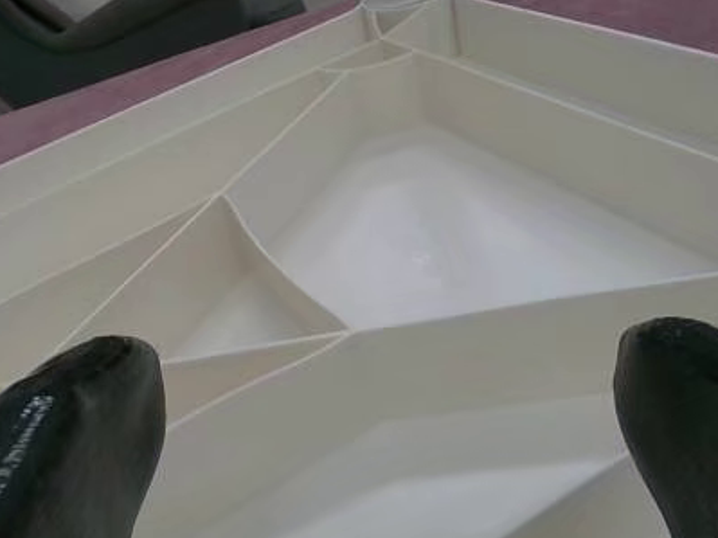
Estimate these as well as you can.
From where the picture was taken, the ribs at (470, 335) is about 17 cm away.
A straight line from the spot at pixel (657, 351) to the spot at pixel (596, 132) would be 15 cm long.
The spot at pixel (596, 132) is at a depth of 23 cm.
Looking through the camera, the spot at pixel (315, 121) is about 29 cm away.
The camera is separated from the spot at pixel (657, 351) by 9 cm.
